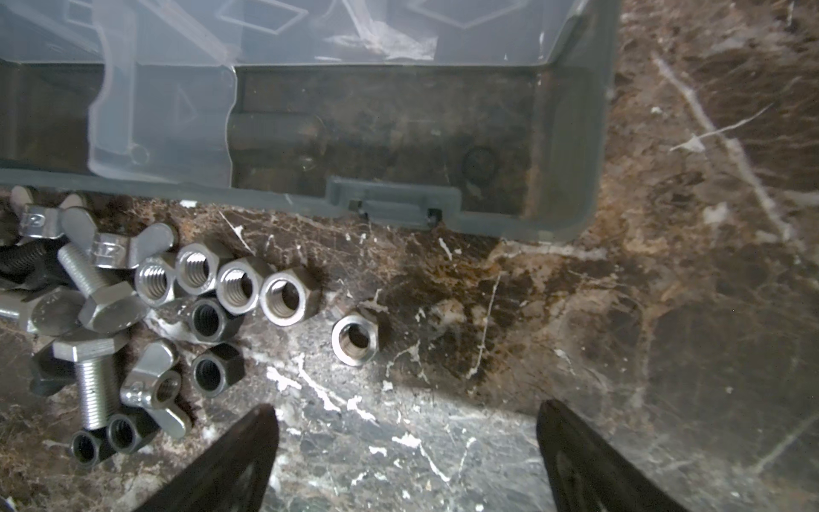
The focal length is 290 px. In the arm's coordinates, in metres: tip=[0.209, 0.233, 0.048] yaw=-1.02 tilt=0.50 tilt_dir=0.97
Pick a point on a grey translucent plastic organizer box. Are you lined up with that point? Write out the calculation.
Grey translucent plastic organizer box: pixel (405, 112)
Where the gripper would land: (424, 368)
Error right in the image ≈ -0.008 m
Error up in the image ≈ 0.108 m
Image right, in the arm's axes = (cos(yaw), sin(yaw)) = (cos(-1.02), sin(-1.02)) = (0.523, -0.852)
Image up, in the arm's axes = (-sin(yaw), cos(yaw)) = (0.852, 0.523)
Move = error right × image right + error up × image up = -0.008 × (0.523, -0.852) + 0.108 × (0.852, 0.523) = (0.088, 0.063) m
Goal = tip + move = (0.209, 0.233) + (0.088, 0.063) = (0.297, 0.296) m
Distance to move = √(0.088² + 0.063²) = 0.108 m
Lined up (within 0.02 m)? 0.108 ≥ 0.02, so no
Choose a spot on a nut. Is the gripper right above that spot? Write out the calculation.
Nut: pixel (291, 290)
Where the gripper would land: (424, 368)
Error right in the image ≈ -0.066 m
Error up in the image ≈ 0.032 m
Image right, in the arm's axes = (cos(yaw), sin(yaw)) = (cos(-1.02), sin(-1.02)) = (0.523, -0.852)
Image up, in the arm's axes = (-sin(yaw), cos(yaw)) = (0.852, 0.523)
Move = error right × image right + error up × image up = -0.066 × (0.523, -0.852) + 0.032 × (0.852, 0.523) = (-0.007, 0.073) m
Goal = tip + move = (0.209, 0.233) + (-0.007, 0.073) = (0.202, 0.306) m
Distance to move = √((-0.007)² + 0.073²) = 0.073 m
Lined up (within 0.02 m)? 0.073 ≥ 0.02, so no
